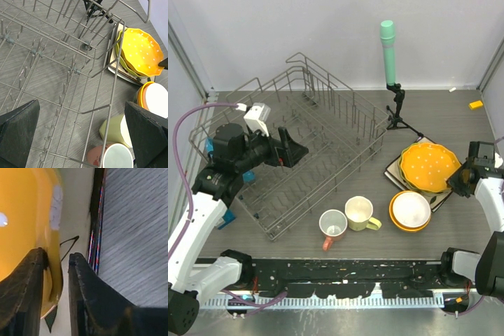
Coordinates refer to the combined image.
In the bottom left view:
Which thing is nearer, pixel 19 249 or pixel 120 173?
pixel 19 249

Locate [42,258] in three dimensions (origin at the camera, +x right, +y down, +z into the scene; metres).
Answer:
(-0.018, 0.003, 0.136)

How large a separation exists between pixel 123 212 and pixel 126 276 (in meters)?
0.046

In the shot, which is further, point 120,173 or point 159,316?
point 120,173

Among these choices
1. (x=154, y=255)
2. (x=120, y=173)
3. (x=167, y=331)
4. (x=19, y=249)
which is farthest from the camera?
(x=154, y=255)

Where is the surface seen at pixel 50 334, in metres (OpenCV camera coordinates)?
(-0.023, 0.055, 0.221)

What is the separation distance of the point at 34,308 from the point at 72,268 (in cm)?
2.3

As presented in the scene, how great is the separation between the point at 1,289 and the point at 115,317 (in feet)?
0.124

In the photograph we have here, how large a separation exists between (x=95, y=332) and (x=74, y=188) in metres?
0.106

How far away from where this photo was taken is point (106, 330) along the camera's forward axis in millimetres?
62

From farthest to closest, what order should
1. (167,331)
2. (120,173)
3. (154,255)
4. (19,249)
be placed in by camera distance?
1. (154,255)
2. (120,173)
3. (19,249)
4. (167,331)

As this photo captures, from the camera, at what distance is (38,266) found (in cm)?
12.6

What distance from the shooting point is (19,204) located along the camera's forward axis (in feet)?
0.474

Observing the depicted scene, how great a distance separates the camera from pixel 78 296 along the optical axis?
105 millimetres

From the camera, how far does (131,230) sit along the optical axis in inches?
8.20

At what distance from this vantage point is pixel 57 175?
138mm

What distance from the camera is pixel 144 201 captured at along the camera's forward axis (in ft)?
0.649

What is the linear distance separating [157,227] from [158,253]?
18 millimetres

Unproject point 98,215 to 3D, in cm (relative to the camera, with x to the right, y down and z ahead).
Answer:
(0.7, -1.9, 17.0)

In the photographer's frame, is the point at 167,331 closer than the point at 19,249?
Yes

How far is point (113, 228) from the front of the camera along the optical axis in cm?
21.0

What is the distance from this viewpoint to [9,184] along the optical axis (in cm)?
14.2
